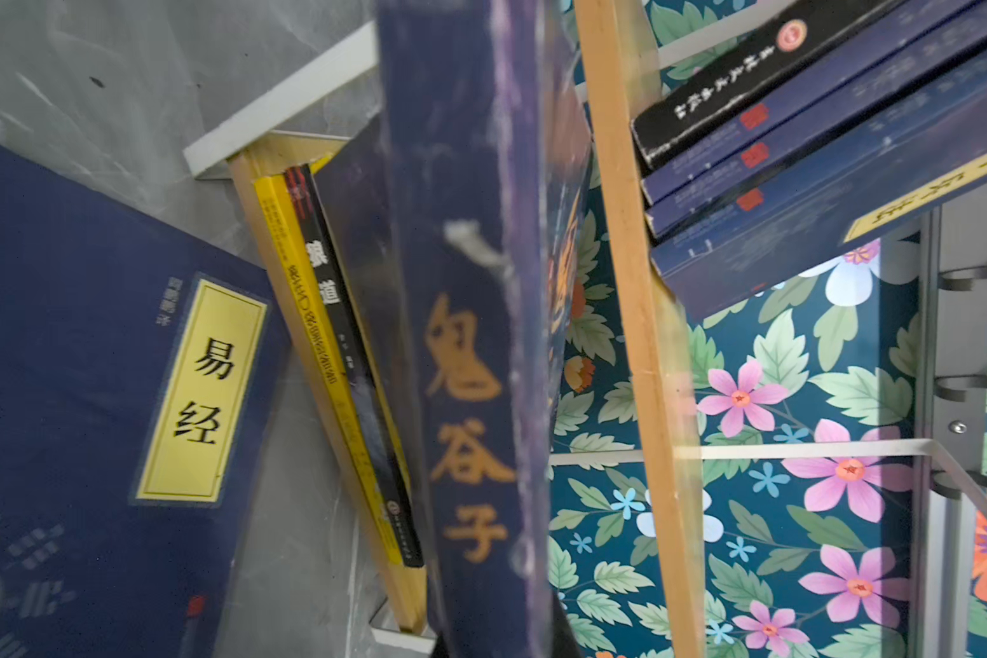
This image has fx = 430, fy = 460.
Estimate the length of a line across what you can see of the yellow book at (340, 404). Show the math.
Real span: about 20.6 cm
Edge pixels: (267, 177), (391, 562)
Span in pixels = sqrt((391 - 267)^2 + (562 - 177)^2) = 404 px
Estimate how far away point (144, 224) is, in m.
0.18
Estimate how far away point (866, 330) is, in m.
0.36
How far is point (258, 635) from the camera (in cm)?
22.5
